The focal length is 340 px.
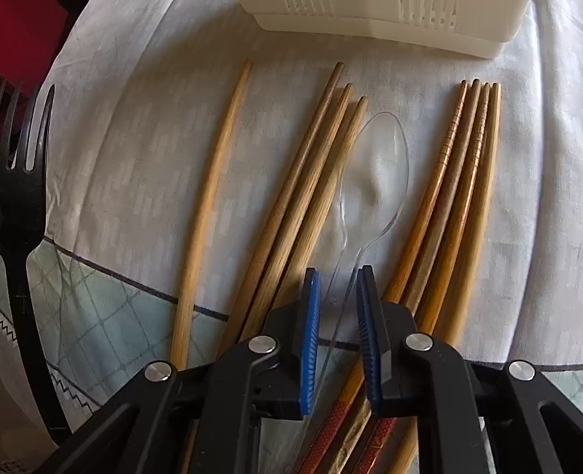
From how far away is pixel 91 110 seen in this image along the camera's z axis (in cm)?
19.2

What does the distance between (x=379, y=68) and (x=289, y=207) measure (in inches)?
3.01

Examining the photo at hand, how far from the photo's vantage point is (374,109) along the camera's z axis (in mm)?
136

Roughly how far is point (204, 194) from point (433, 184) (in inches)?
3.90

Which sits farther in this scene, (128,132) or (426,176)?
(128,132)

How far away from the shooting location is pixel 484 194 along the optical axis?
115mm

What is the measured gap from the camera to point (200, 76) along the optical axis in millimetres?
166

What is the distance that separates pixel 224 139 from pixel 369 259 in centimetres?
8.5

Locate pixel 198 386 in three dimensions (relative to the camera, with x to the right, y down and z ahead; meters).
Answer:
(-0.023, 0.036, 0.073)

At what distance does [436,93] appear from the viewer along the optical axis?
12.8 cm

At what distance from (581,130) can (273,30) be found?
0.165 m

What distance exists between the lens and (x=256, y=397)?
0.070 m

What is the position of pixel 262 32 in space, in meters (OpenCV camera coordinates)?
(-0.019, -0.110, 0.159)

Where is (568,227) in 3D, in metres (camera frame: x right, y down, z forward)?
(0.114, 0.000, 0.105)

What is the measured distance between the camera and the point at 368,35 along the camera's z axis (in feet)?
0.452

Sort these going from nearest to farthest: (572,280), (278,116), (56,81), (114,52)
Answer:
(572,280) < (278,116) < (114,52) < (56,81)

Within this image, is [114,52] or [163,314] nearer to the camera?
[163,314]

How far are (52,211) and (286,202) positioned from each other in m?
0.174

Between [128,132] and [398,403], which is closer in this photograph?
[398,403]

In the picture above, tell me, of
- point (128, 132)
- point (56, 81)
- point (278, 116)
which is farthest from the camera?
point (56, 81)

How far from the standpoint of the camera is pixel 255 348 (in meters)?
0.080

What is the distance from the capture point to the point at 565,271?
0.103 metres

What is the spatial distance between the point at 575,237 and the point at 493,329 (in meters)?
0.053
